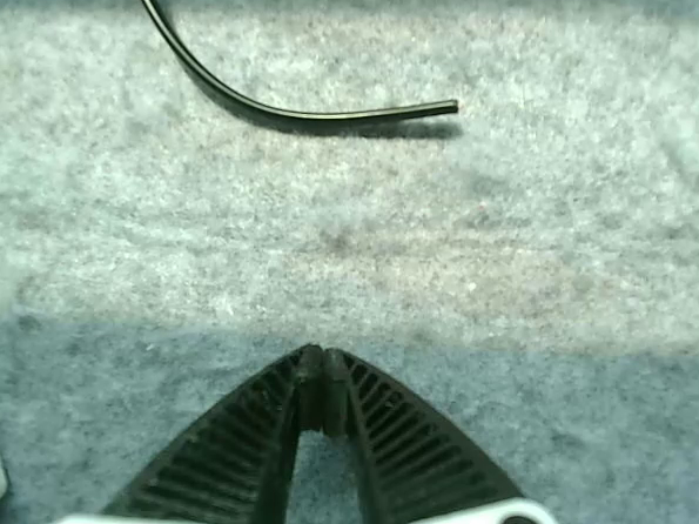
The 3D distance between the surface at (521,170) and the surface at (606,299) comes to 4 cm.
As far as I can tell, the surface at (488,223) is 14 cm from the camera.
The distance separating the surface at (488,223) and the surface at (392,123) is roughly 4 cm.
Taking depth into account, the surface at (213,246) and the surface at (196,67) are 5 cm apart.
